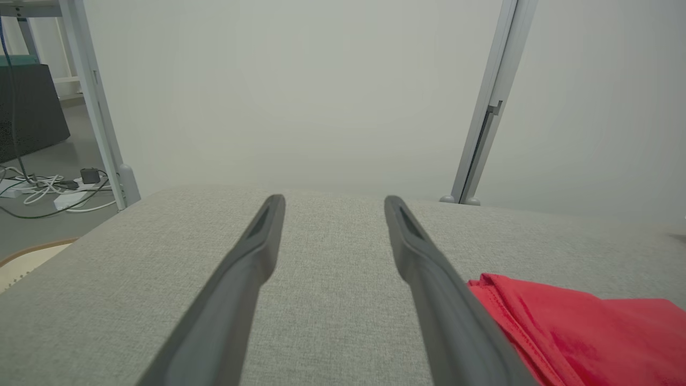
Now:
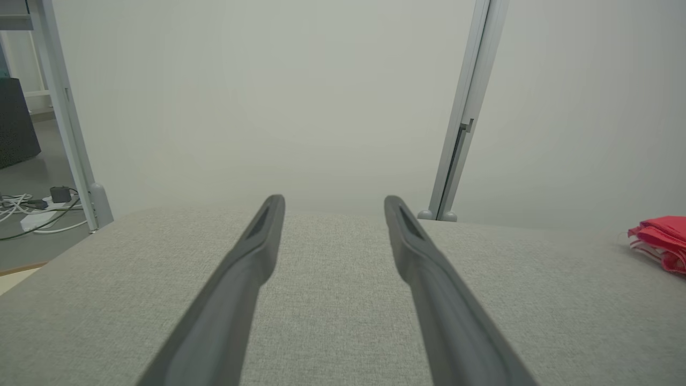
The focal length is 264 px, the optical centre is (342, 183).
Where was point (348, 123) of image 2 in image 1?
[371, 105]
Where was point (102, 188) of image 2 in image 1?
[130, 170]
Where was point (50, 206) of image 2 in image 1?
[81, 186]
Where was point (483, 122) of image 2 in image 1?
[511, 106]
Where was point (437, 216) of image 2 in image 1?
[460, 200]
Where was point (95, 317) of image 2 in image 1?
[132, 284]
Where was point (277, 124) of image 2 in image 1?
[299, 106]
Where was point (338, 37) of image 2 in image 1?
[362, 15]
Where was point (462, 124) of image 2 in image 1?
[489, 107]
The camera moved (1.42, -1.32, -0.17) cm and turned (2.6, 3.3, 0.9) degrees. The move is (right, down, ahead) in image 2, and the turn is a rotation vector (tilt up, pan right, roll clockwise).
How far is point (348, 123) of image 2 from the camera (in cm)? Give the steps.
In image 1: (371, 105)
Lens distortion: small
Corrected for the turn = (371, 105) rotated by (-2.6, -3.3, -0.9) degrees = (354, 118)
Parallax in x = 354 − 348 = 6 px, too small to triangulate
Estimated depth ≈ 68.1 cm
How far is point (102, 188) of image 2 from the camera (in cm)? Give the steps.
In image 1: (130, 170)
Lens distortion: too large to triangulate
Estimated depth ≈ 79.4 cm
